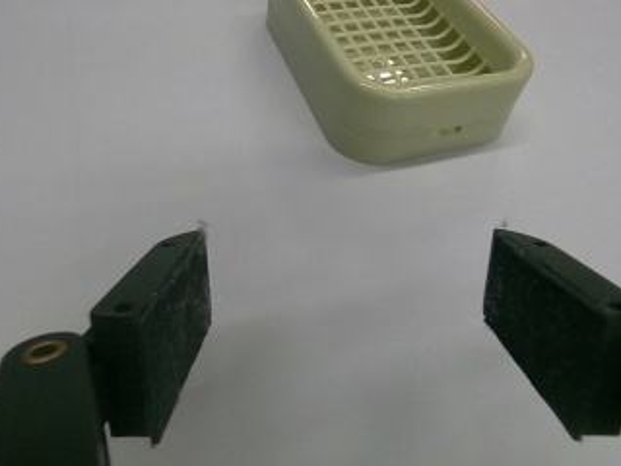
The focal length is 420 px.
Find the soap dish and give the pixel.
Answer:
[402,74]

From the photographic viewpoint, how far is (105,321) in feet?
0.21

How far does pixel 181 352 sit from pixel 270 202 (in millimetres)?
82

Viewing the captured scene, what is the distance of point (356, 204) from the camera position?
0.16 metres

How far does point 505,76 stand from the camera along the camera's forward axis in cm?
16.3

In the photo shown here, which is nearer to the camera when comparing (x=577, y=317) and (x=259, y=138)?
(x=577, y=317)

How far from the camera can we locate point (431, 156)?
0.18 meters

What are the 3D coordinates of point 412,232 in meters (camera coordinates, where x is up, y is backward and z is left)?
(0.000, -0.155, -0.037)

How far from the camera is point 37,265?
0.434 ft

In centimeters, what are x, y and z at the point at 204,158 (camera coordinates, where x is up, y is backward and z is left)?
(2.9, -16.5, 4.1)

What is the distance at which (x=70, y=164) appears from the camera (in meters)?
0.16

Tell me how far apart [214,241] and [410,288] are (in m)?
0.07

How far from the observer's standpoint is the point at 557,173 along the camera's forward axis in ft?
0.59

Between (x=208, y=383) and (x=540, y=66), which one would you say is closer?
(x=208, y=383)

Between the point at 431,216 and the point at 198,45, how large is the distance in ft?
0.46

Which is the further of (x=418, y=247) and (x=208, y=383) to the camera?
(x=418, y=247)

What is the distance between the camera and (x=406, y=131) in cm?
16.1

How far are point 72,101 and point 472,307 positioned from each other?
177mm
